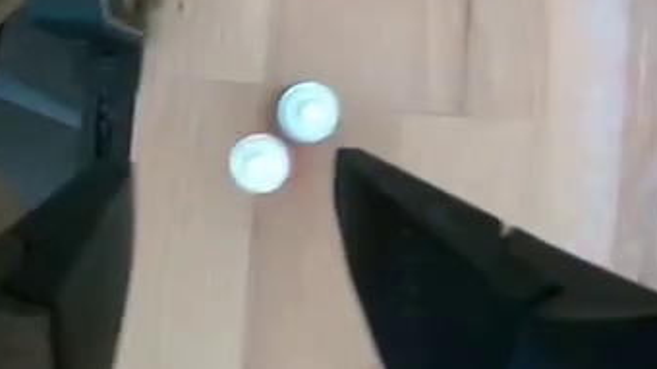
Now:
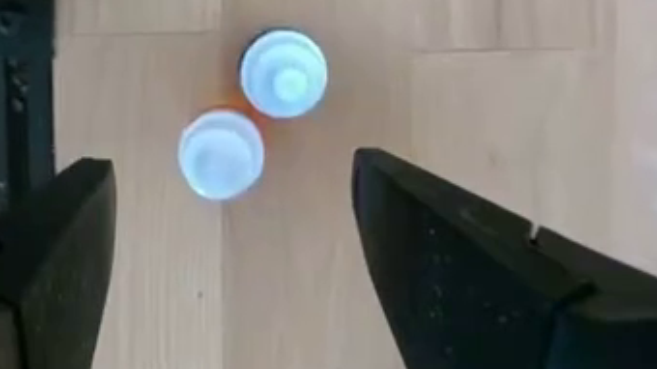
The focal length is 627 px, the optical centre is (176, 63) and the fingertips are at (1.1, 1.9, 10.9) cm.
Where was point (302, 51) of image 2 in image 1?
[322, 97]
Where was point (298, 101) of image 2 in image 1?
[317, 131]
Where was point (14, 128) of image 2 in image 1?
[100, 142]
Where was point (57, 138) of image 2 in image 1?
[133, 150]
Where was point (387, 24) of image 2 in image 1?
[383, 89]
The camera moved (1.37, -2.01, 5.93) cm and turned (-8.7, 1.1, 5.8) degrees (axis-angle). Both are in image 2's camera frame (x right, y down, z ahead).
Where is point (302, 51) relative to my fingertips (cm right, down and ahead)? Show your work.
Same point in image 1: (322, 97)
Lens distortion: small
Corrected for the turn = (322, 97) rotated by (8.7, -1.1, -5.8) degrees = (308, -13)
Parallax in y = -13 − 51 = -64 px
Pixels from centre = -13 − 63 = -76 px
Depth = (focal length × move down − pixels from centre × move ahead) / parallax = (627 × (-2.01) − (-76) × 5.93) / (-64) = (-1260.27 − (-450.68)) / (-64) = -809.59 / (-64) = 12.6 cm
Right of the camera = (x − centre x) × depth / focal length = (302 − 176) × 12.6 / 627 = 2.5 cm
Down from the camera = (y − centre y) × depth / focal length = (51 − 63) × 12.6 / 627 = -0.2 cm
Offset = (right, down, depth) − fingertips = (2.5, -0.2, 12.6) − (1.1, 1.9, 10.9) = (1.4, -2.1, 1.7) cm
Between the fingers? no
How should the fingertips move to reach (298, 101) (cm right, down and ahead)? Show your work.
Same point in image 1: (317, 131)
Lens distortion: small
Corrected for the turn = (317, 131) rotated by (8.7, -1.1, -5.8) degrees = (305, 22)
Parallax in y = 22 − 101 = -79 px
Pixels from centre = 22 − 63 = -41 px
Depth = (focal length × move down − pixels from centre × move ahead) / parallax = (627 × (-2.01) − (-41) × 5.93) / (-79) = (-1260.27 − (-243.13)) / (-79) = -1017.14 / (-79) = 12.9 cm
Right of the camera = (x − centre x) × depth / focal length = (298 − 176) × 12.9 / 627 = 2.5 cm
Down from the camera = (y − centre y) × depth / focal length = (101 − 63) × 12.9 / 627 = 0.8 cm
Offset = (right, down, depth) − fingertips = (2.5, 0.8, 12.9) − (1.1, 1.9, 10.9) = (1.4, -1.1, 2.0) cm
Between the fingers? no
